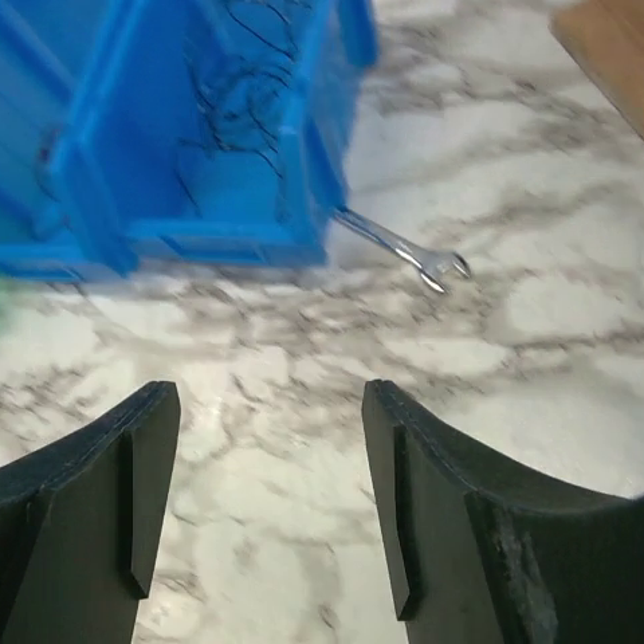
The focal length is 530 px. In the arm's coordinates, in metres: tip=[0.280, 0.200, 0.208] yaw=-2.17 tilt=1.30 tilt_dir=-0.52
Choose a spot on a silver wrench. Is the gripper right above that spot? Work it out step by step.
Silver wrench: at (430, 262)
Spot straight below the gripper: (377, 478)
Gap right in the image ≈ 0.047 m
Gap up in the image ≈ 0.139 m
Image right, in the arm's axes = (cos(yaw), sin(yaw)) = (cos(-2.17), sin(-2.17)) = (-0.564, -0.826)
Image up, in the arm's axes = (-sin(yaw), cos(yaw)) = (0.826, -0.564)
Move = gap right × image right + gap up × image up = 0.047 × (-0.564, -0.826) + 0.139 × (0.826, -0.564) = (0.088, -0.117) m
Target = tip + move = (0.280, 0.200) + (0.088, -0.117) = (0.368, 0.083) m
Distance to move = √(0.088² + (-0.117)²) = 0.146 m
Lined up (within 0.02 m)? 0.146 ≥ 0.02, so no
